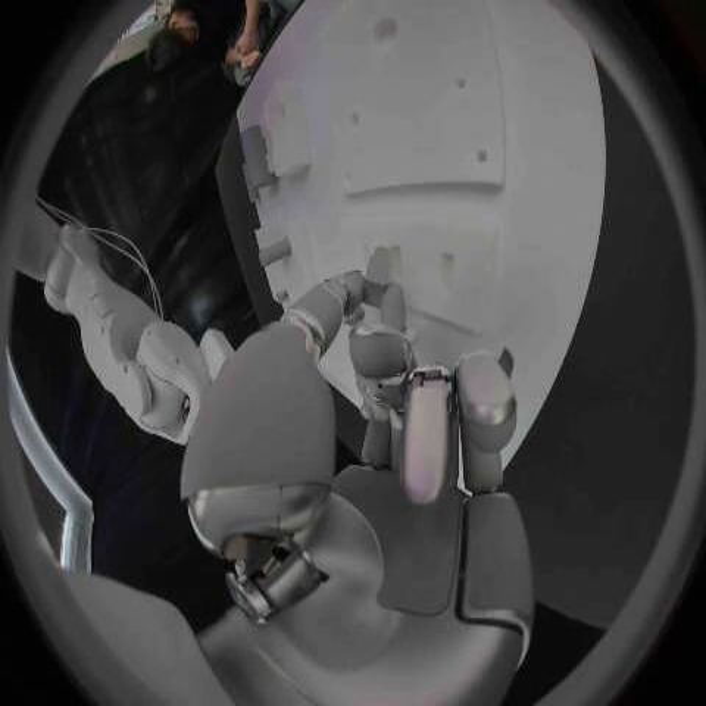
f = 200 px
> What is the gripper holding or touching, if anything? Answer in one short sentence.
Its thumb and a finger seem to be pinching or touching a small grey piece at the white panel.
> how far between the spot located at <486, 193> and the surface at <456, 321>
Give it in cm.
6.3cm
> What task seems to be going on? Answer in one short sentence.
The robot hand seems to be reaching toward or handling a part on a large white panel.
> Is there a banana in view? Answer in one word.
No
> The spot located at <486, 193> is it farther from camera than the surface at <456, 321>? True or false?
False
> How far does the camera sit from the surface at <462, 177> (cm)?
7.7cm
